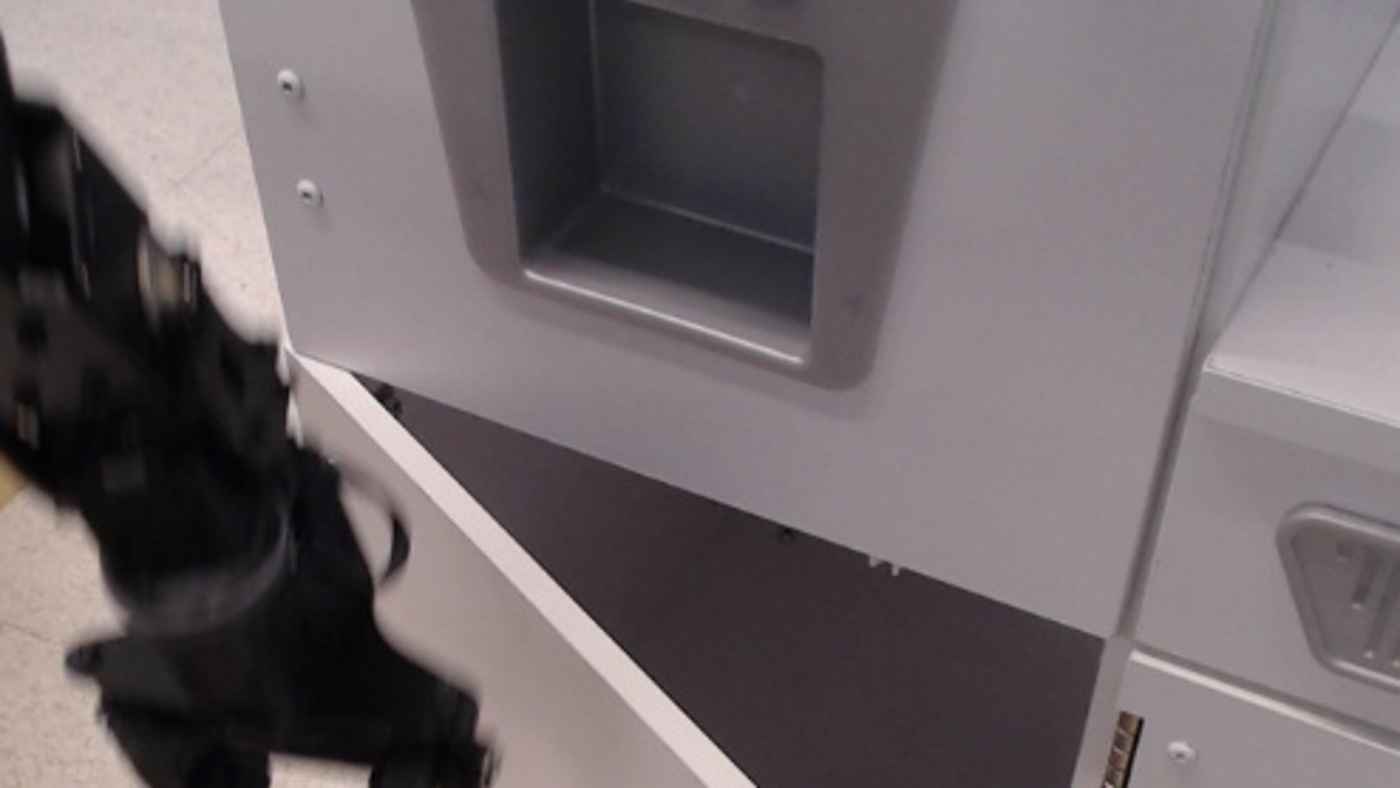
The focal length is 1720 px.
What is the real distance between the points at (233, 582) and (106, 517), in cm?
2.9
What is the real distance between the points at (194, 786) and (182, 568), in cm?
9.0
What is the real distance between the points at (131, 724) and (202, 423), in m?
0.107
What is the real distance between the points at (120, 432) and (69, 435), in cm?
1.1
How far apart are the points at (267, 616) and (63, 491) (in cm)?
4.8
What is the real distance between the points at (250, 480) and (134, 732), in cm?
9.7
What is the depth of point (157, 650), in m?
0.404
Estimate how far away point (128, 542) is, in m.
0.342
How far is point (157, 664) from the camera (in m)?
0.402
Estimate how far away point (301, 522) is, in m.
0.372
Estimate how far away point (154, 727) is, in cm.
40.9
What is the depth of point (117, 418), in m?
0.336
